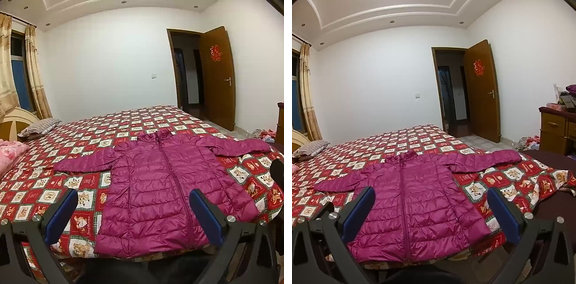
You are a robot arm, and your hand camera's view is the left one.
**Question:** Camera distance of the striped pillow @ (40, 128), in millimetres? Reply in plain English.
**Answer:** From the viewpoint of this photo, the striped pillow @ (40, 128) is 1209 millimetres away.

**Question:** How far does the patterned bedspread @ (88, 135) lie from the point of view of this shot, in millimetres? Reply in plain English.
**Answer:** The patterned bedspread @ (88, 135) has a depth from the camera of 980 millimetres.

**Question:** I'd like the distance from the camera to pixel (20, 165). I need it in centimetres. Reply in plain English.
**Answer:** The distance from the camera to pixel (20, 165) is 64.4 centimetres.

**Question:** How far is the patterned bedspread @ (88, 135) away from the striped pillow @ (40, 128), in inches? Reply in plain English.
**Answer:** Measured point to point, the patterned bedspread @ (88, 135) and the striped pillow @ (40, 128) are 30.8 inches apart.

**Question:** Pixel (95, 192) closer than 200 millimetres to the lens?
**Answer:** No

